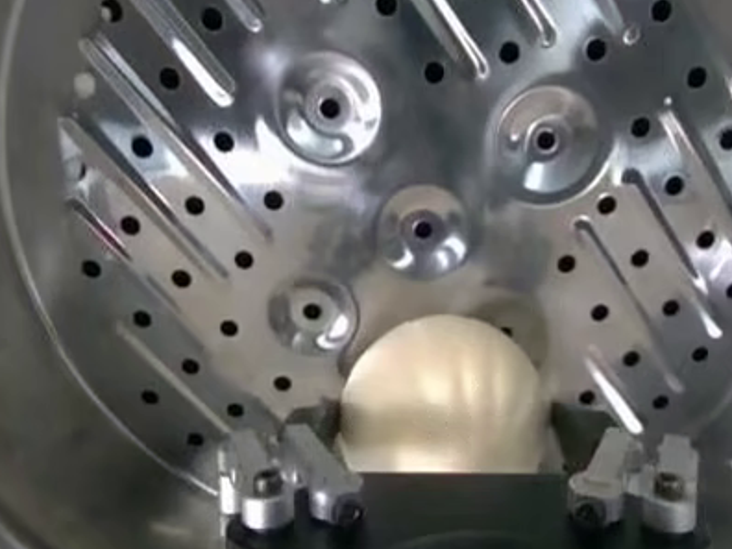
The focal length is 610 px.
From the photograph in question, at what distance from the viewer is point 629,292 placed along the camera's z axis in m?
0.216

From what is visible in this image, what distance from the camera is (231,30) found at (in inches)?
7.44

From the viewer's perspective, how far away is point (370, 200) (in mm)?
207

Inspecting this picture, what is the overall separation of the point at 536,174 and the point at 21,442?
190 millimetres

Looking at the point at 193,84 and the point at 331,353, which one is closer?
the point at 193,84

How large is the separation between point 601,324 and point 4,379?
0.206 meters

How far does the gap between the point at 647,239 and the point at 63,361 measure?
0.706 ft

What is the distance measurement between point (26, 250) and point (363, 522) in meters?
0.148

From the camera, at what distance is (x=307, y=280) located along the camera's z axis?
0.719 feet

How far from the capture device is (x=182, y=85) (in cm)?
19.6

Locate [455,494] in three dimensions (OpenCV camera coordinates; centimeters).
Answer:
(2.3, 5.7, 15.5)

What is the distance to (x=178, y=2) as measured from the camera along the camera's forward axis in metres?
0.187

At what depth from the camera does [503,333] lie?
217mm

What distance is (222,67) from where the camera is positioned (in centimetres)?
19.4

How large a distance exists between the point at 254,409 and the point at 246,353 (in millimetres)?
24

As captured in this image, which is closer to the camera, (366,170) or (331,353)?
(366,170)

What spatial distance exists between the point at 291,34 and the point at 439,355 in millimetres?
123

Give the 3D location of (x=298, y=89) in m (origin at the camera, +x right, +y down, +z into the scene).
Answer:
(-0.021, -0.059, 0.195)

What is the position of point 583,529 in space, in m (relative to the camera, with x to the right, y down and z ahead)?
(0.052, 0.061, 0.140)

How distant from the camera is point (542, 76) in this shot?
0.190 metres
